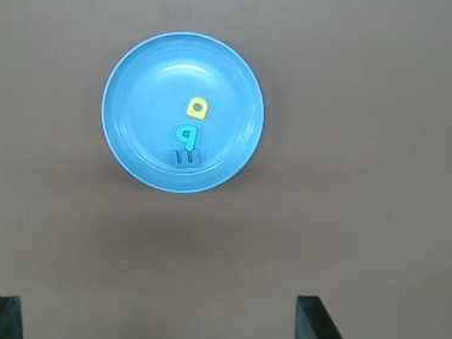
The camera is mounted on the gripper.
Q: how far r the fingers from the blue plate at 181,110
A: 427 mm
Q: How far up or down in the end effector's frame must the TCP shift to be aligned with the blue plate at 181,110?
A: up: 51 mm
